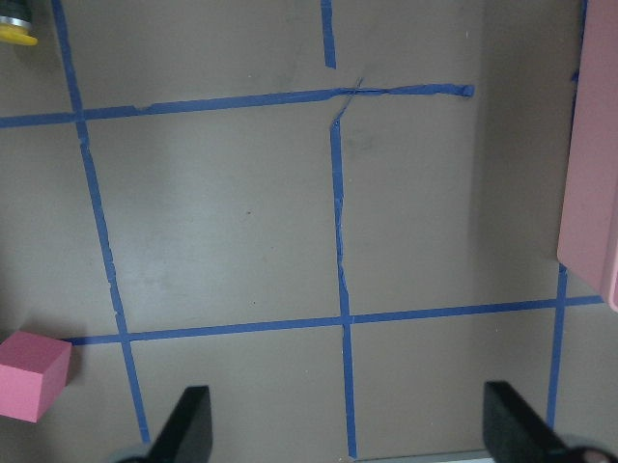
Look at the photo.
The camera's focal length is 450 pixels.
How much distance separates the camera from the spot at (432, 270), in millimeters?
Approximately 475 mm
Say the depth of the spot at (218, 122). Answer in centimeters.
Approximately 43.1 cm
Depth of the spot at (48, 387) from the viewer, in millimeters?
Approximately 454 mm
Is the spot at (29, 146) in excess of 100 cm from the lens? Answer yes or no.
No
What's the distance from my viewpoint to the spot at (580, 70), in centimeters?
Approximately 42.0 cm
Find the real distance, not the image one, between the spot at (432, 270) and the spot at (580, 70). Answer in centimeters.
Approximately 23.7 cm
